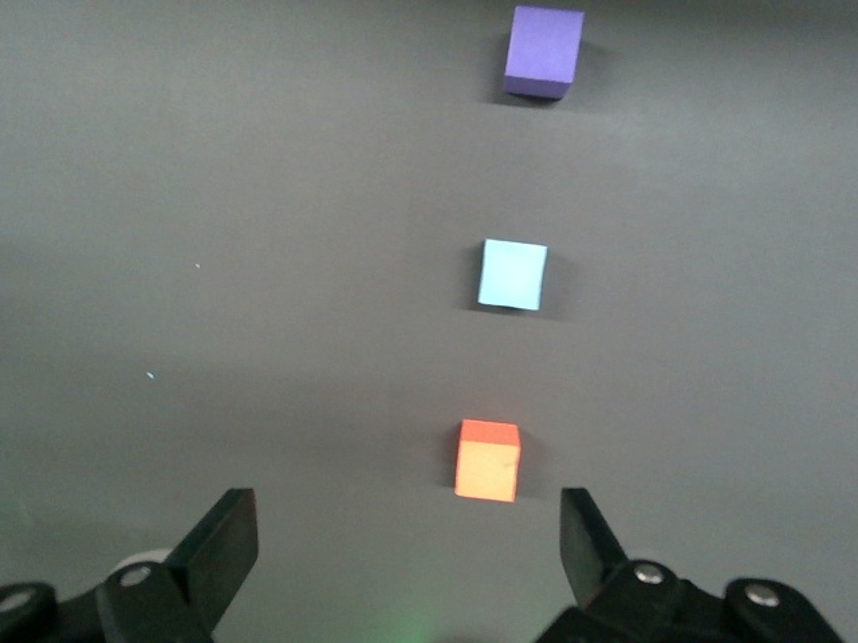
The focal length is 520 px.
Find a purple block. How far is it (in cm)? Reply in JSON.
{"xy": [543, 51], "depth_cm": 46.9}
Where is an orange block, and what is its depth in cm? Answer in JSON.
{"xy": [487, 460], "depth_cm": 54.4}
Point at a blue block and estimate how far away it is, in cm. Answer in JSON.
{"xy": [515, 272], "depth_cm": 51.4}
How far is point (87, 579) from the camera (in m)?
0.684
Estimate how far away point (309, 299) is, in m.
0.589
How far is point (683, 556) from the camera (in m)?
0.597
